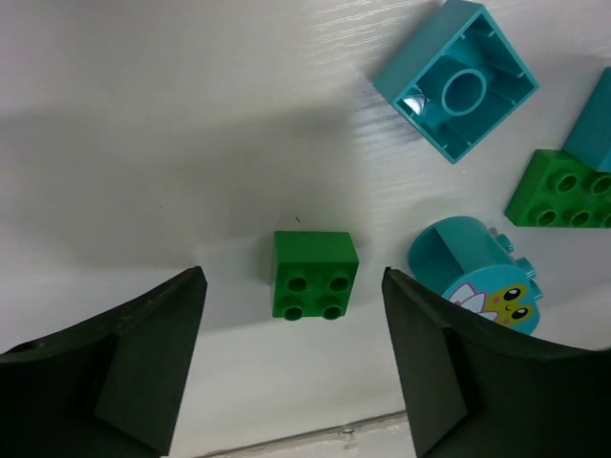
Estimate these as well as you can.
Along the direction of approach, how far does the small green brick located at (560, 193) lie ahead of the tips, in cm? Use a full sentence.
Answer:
The axial distance from the jaws to the small green brick located at (560, 193) is 2.0 cm.
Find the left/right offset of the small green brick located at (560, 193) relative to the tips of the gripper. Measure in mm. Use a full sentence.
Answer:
Lining my fingers up with the small green brick located at (560, 193) takes a sideways move of 104 mm to the right.
